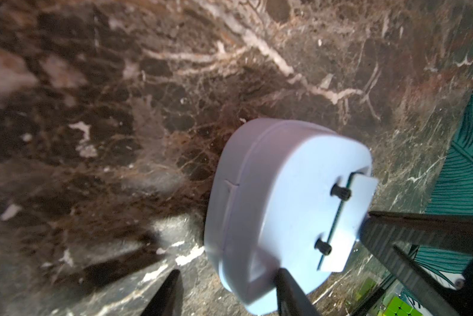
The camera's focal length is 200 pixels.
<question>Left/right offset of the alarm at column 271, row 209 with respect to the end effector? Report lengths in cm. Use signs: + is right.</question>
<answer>+1.7</answer>
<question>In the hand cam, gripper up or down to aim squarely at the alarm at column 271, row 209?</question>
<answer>up</answer>
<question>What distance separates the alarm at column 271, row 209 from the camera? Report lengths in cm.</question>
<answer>7.8</answer>
